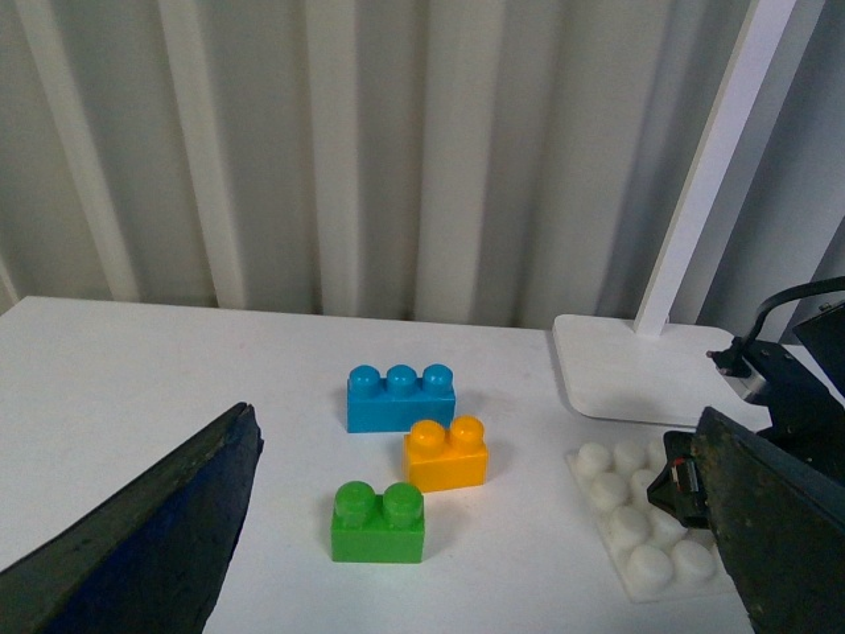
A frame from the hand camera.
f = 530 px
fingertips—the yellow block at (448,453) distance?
325 mm
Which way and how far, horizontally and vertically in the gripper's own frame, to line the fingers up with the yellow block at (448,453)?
11 mm to the right / 229 mm down
